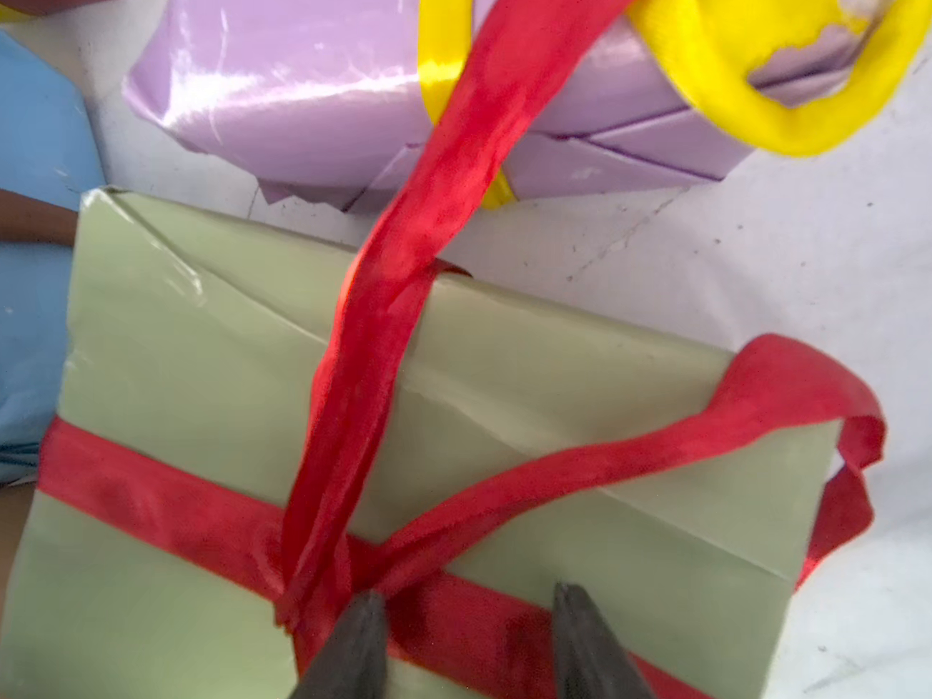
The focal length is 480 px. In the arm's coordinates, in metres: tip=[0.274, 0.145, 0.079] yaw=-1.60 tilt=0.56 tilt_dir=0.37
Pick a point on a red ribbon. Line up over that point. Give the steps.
Red ribbon: pixel (379, 339)
Going straight down, the gripper lands at: (467, 612)
Gap right in the picture ≈ -0.017 m
Gap up in the picture ≈ 0.051 m
Picture right, in the arm's axes = (cos(yaw), sin(yaw)) = (cos(-1.60), sin(-1.60)) = (-0.029, -1.000)
Picture up, in the arm's axes = (-sin(yaw), cos(yaw)) = (1.000, -0.029)
Move = gap right × picture right + gap up × picture up = -0.017 × (-0.029, -1.000) + 0.051 × (1.000, -0.029) = (0.051, 0.016) m
New position = tip + move = (0.274, 0.145) + (0.051, 0.016) = (0.325, 0.161) m
Distance to move = √(0.051² + 0.016²) = 0.053 m
Lined up already (within 0.02 m)? 0.053 ≥ 0.02, so no
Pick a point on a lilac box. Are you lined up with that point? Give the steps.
Lilac box: pixel (304, 57)
Going straight down, the gripper lands at: (467, 612)
Gap right in the picture ≈ -0.029 m
Gap up in the picture ≈ 0.101 m
Picture right, in the arm's axes = (cos(yaw), sin(yaw)) = (cos(-1.60), sin(-1.60)) = (-0.029, -1.000)
Picture up, in the arm's axes = (-sin(yaw), cos(yaw)) = (1.000, -0.029)
Move = gap right × picture right + gap up × picture up = -0.029 × (-0.029, -1.000) + 0.101 × (1.000, -0.029) = (0.102, 0.026) m
New position = tip + move = (0.274, 0.145) + (0.102, 0.026) = (0.376, 0.171) m
Distance to move = √(0.102² + 0.026²) = 0.105 m
Lined up (within 0.02 m)? 0.105 ≥ 0.02, so no
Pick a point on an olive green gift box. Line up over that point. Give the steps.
Olive green gift box: pixel (201, 368)
Going straight down, the gripper lands at: (467, 612)
Gap right in the picture ≈ -0.061 m
Gap up in the picture ≈ 0.045 m
Picture right, in the arm's axes = (cos(yaw), sin(yaw)) = (cos(-1.60), sin(-1.60)) = (-0.029, -1.000)
Picture up, in the arm's axes = (-sin(yaw), cos(yaw)) = (1.000, -0.029)
Move = gap right × picture right + gap up × picture up = -0.061 × (-0.029, -1.000) + 0.045 × (1.000, -0.029) = (0.047, 0.060) m
New position = tip + move = (0.274, 0.145) + (0.047, 0.060) = (0.321, 0.205) m
Distance to move = √(0.047² + 0.060²) = 0.076 m
Lined up already (within 0.02 m)? 0.076 ≥ 0.02, so no
